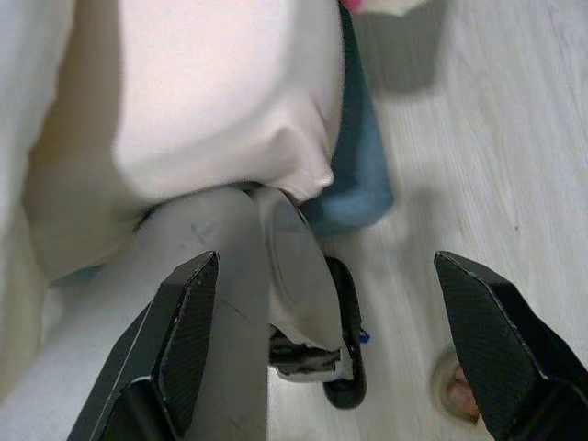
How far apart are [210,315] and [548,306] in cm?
58.4

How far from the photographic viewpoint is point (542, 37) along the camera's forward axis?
568mm

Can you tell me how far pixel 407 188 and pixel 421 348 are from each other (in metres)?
0.232

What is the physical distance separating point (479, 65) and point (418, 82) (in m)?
0.094

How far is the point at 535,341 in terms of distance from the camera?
0.073 meters

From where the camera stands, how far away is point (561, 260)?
535mm

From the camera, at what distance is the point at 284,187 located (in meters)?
0.236

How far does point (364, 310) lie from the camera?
1.806ft

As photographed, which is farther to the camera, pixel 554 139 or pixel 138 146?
pixel 554 139

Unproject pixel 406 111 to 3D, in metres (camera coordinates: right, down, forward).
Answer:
(0.172, -0.159, 0.564)

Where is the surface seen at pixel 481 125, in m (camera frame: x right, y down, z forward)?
(0.283, -0.137, 0.556)

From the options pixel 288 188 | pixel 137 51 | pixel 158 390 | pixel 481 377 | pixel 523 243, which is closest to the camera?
pixel 158 390

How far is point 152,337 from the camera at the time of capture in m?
0.075

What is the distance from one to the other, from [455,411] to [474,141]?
15.22 inches

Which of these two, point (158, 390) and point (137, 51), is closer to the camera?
point (158, 390)

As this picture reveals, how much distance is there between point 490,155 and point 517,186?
5.9 cm

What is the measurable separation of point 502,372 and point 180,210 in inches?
5.88

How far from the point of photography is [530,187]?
21.55 inches

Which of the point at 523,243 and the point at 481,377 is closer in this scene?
the point at 481,377

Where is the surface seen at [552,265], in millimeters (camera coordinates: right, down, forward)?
(373, 69, 534)

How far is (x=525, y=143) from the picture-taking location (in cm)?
55.1

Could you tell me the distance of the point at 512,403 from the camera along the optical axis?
75mm

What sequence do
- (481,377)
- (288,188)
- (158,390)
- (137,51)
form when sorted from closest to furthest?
1. (158,390)
2. (481,377)
3. (137,51)
4. (288,188)
